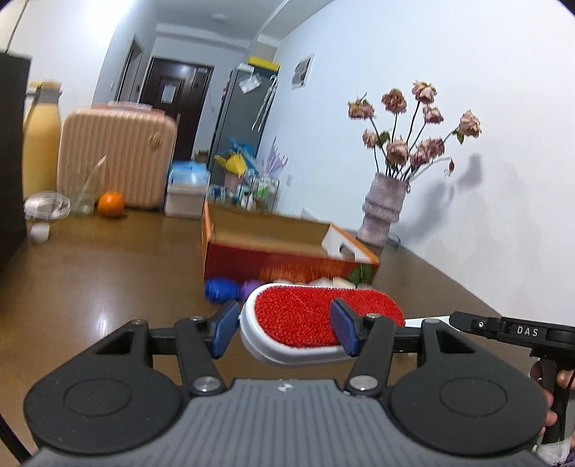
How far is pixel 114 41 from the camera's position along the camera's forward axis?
1782mm

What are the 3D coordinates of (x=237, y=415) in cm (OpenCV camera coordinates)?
(-1.1, 3.8, 4.8)

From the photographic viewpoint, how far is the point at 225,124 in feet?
9.72

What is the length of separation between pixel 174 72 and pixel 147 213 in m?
4.64

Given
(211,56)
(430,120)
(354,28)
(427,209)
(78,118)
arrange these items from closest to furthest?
(78,118) → (430,120) → (427,209) → (354,28) → (211,56)

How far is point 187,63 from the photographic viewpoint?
3.81 m

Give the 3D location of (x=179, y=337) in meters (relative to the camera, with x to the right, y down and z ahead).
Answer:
(-0.038, 0.034, 0.085)

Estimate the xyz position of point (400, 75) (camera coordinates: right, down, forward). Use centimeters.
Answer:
(57.1, -82.8, 108.4)

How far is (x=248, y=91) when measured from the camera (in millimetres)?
2873

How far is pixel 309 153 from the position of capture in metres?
1.94

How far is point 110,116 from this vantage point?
479 mm

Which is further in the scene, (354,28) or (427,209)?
(354,28)

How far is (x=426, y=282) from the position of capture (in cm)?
68.7

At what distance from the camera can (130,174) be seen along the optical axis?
0.56m

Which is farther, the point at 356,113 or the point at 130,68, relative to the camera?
the point at 130,68

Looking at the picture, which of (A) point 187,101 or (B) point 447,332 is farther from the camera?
(A) point 187,101

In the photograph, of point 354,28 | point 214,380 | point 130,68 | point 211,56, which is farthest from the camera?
point 211,56

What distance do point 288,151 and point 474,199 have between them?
182.4 cm

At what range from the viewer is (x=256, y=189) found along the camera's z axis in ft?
7.46

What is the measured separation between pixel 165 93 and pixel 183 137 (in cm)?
91.8

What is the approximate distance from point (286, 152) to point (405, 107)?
1.81 meters

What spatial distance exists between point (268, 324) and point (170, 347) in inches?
2.24

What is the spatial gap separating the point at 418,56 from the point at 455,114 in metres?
0.43
